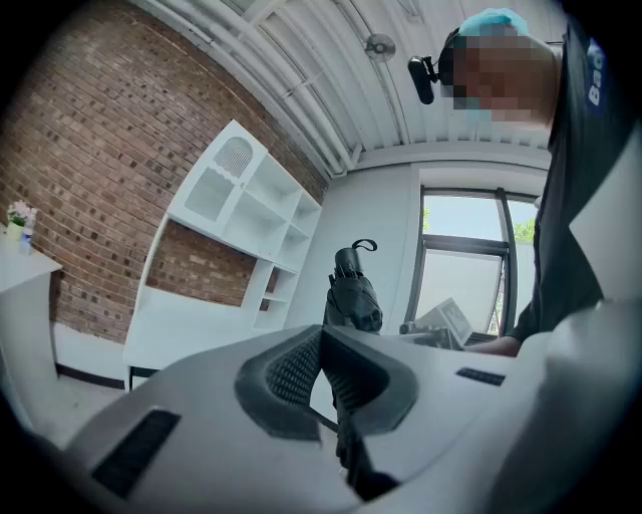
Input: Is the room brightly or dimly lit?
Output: The room is brightly lit, with daylight coming in through the window.
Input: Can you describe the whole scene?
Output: A wide-angle view looks past dark gripper jaws at a folded black umbrella with a wrist loop. Behind it are a brick wall, an empty white shelving unit and a window, under a white ceiling with exposed pipes. A person in a dark top with a blue head covering stands on the right, and there are flowers on a white surface at the far left.
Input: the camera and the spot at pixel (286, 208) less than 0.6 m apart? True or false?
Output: false
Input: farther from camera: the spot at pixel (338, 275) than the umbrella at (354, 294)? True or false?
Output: true
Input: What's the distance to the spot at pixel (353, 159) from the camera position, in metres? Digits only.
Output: 1.66
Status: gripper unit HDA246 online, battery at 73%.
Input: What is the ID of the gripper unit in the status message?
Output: HDA246
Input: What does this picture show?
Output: A gripper's jaws are around a folded black umbrella in a white room with a brick wall, while a person stands on the right.
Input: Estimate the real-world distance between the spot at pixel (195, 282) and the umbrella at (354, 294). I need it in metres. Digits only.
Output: 1.15
